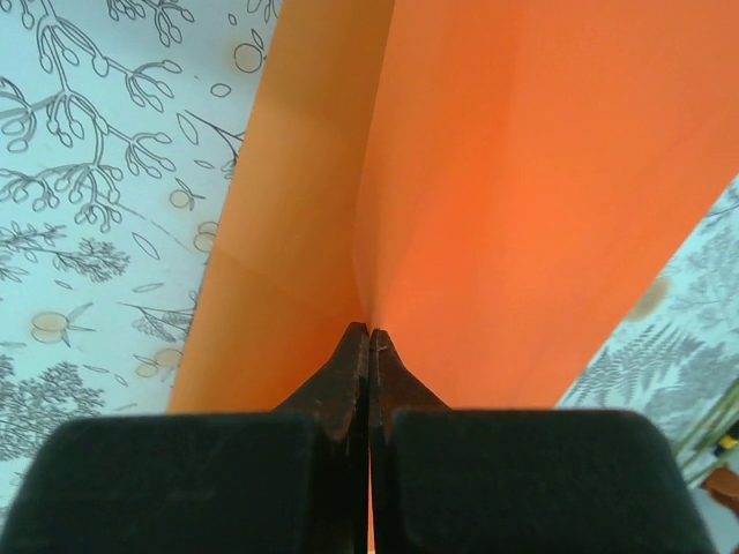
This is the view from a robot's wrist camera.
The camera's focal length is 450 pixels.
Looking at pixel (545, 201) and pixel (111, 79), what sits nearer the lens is pixel (111, 79).
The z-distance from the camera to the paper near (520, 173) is 21.2 centimetres.
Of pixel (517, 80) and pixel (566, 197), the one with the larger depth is pixel (566, 197).
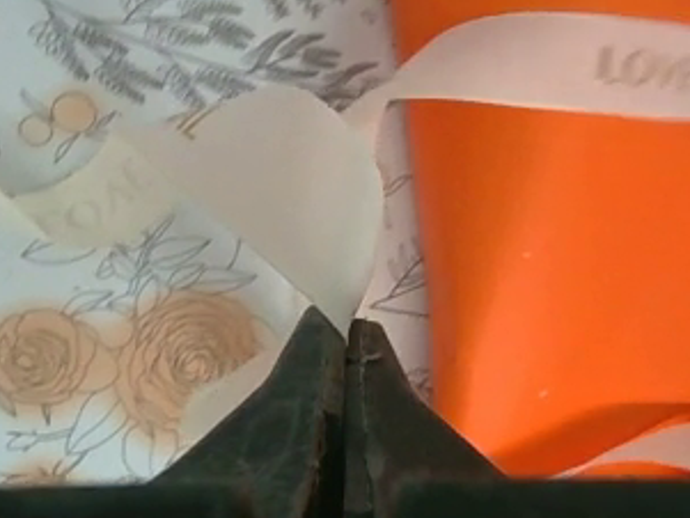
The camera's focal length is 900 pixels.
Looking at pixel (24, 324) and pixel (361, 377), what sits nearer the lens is pixel (361, 377).
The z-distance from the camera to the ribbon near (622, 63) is 23.9 centimetres.
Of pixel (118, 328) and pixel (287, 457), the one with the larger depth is pixel (118, 328).
